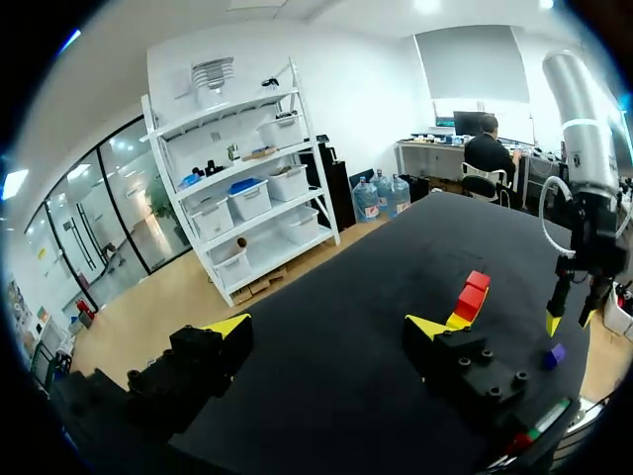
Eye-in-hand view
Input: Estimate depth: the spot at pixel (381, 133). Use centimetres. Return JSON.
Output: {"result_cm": 240.7}
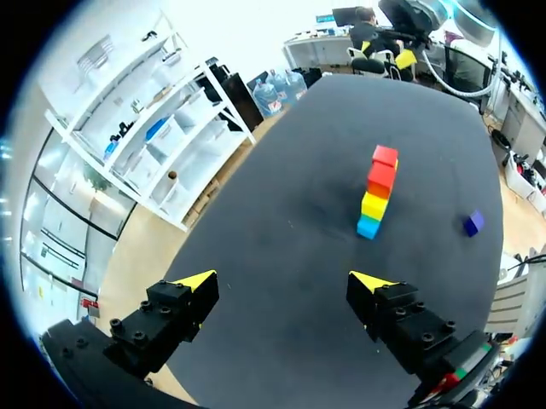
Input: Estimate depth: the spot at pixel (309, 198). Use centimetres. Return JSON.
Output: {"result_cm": 34.9}
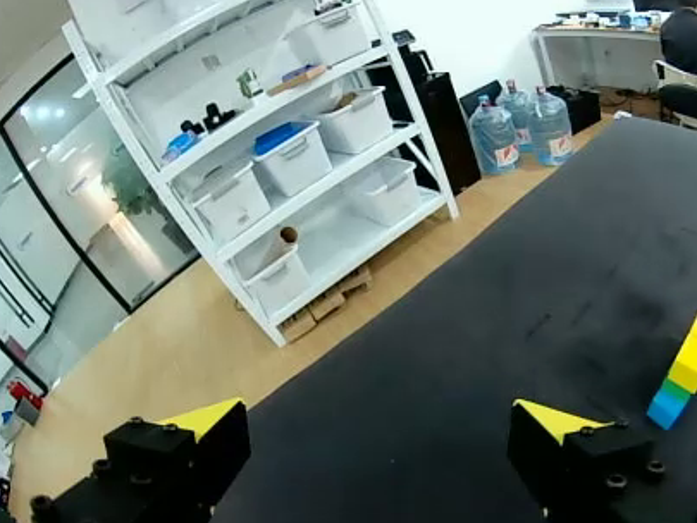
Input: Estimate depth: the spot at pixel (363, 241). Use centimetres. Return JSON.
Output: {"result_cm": 173.9}
